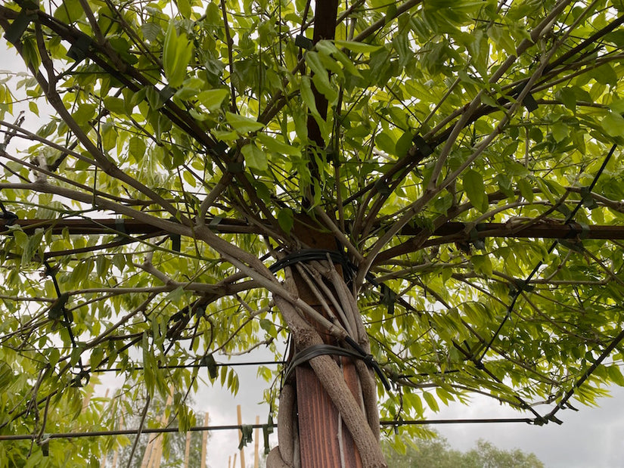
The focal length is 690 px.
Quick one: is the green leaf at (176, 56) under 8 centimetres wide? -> Yes.
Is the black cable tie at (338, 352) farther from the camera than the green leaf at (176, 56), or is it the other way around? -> The black cable tie lies farther out.
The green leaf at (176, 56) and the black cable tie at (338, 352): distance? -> 57.1 centimetres
